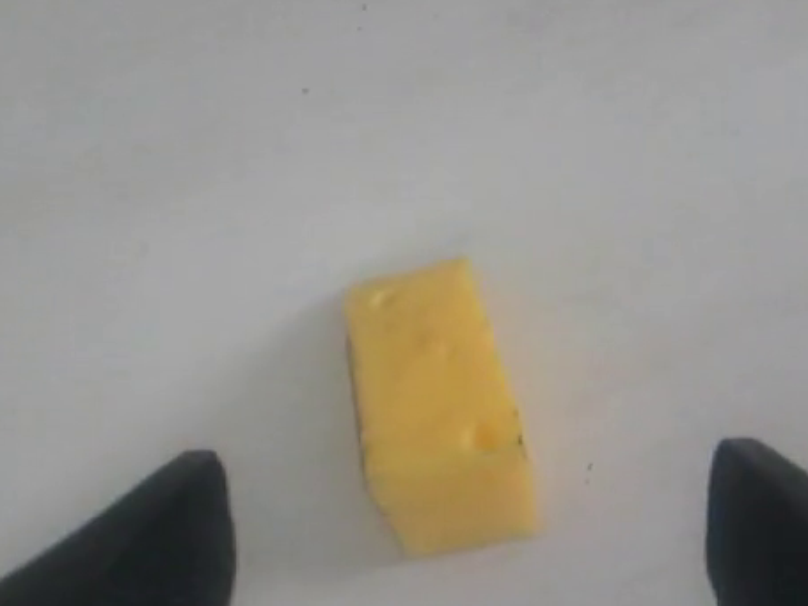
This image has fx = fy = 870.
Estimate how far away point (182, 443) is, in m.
0.23
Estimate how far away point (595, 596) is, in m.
0.21
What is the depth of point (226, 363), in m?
0.23
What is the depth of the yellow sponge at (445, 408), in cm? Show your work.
Real span ≈ 3.4 cm
Endpoints: (359, 429), (511, 392)
Span in the image = √((511 - 359)² + (429 - 392)²) = 156 px
Depth = focal length · real span / span in the image = 870 · 3.4 / 156 = 19.0 cm
